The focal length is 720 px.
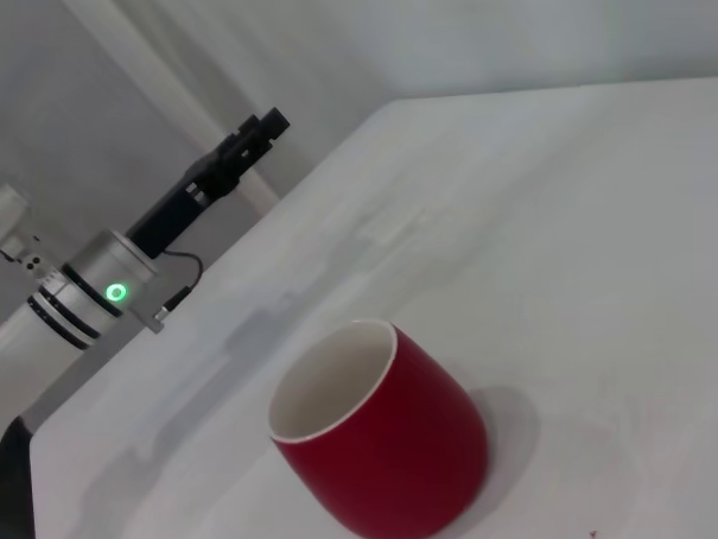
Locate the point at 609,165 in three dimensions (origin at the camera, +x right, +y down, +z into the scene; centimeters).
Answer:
(16.3, -6.8, 47.1)

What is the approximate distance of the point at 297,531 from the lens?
1.295ft

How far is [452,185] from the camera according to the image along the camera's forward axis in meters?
0.594

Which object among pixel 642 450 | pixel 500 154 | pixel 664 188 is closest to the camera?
pixel 642 450

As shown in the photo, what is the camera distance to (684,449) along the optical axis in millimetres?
286

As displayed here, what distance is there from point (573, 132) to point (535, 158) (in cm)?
3.3

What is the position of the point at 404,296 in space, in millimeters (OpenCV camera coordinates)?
(32, 19, 511)

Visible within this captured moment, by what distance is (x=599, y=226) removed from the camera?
42.9cm

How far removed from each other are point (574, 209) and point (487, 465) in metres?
0.191

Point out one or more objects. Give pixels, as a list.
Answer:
- red cup (388,456)

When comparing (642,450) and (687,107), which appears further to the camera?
(687,107)

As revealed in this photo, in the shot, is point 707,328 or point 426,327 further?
point 426,327

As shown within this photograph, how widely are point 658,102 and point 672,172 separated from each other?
9.1 cm

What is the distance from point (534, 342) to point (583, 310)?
3.0cm

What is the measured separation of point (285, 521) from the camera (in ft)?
1.337

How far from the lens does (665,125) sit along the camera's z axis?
0.467m

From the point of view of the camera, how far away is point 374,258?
23.06 inches

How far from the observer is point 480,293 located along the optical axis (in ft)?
1.485
